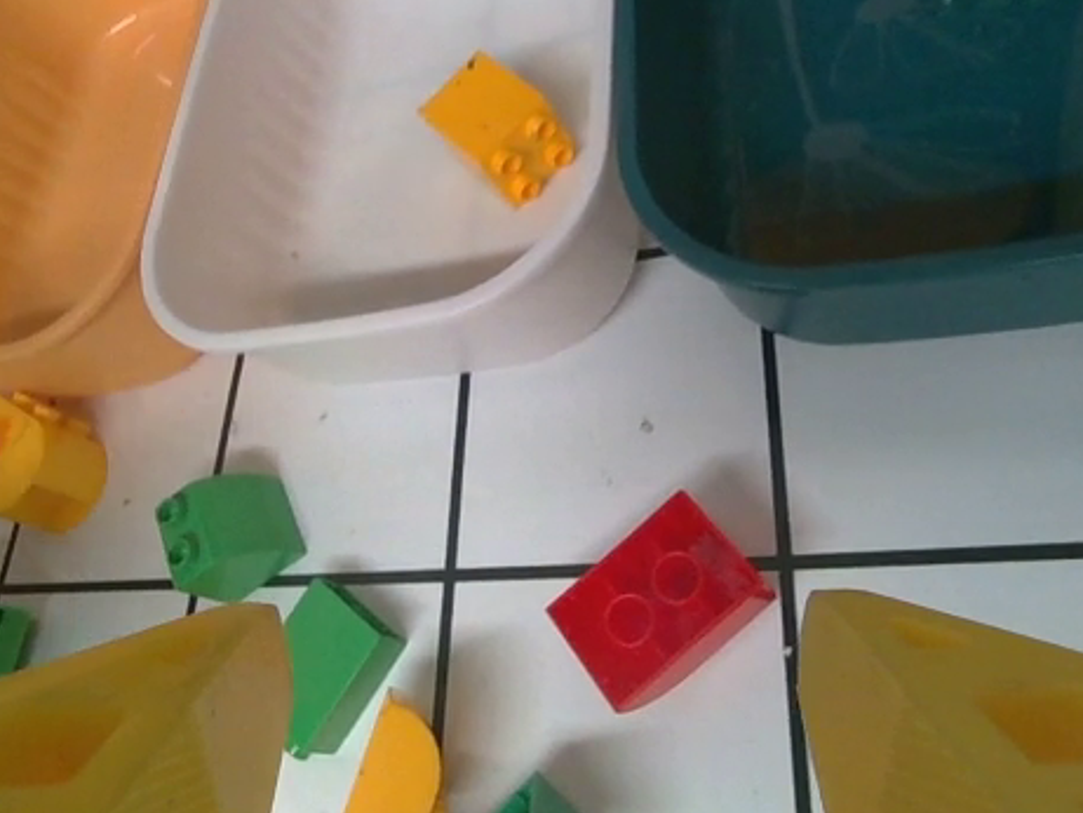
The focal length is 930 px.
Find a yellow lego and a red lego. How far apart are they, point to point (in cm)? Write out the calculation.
Yellow lego: pixel (501, 128), depth ≈ 30.5 cm
Red lego: pixel (661, 600), depth ≈ 23.0 cm
Gap across the image ≈ 13.8 cm
Depth gap = 30.5 - 23.0 = 7.5 cm
Distance = √(gap across the image² + depth gap²) = √(13.8² + 7.5²) = 15.7 cm
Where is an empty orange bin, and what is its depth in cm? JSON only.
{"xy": [29, 182], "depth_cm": 44.7}
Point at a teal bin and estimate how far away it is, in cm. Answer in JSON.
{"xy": [896, 85], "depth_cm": 28.6}
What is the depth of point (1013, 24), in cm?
27.8
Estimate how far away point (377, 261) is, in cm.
34.5
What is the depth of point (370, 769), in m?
0.23
